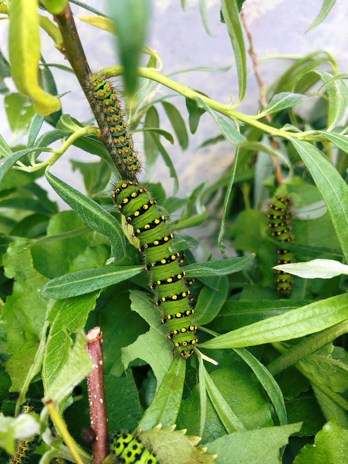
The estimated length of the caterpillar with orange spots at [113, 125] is 3.5 centimeters.
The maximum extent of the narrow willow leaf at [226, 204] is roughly 3.3 centimeters.
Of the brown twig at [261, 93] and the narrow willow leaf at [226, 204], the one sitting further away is the brown twig.
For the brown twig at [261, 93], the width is 0.3 centimeters.
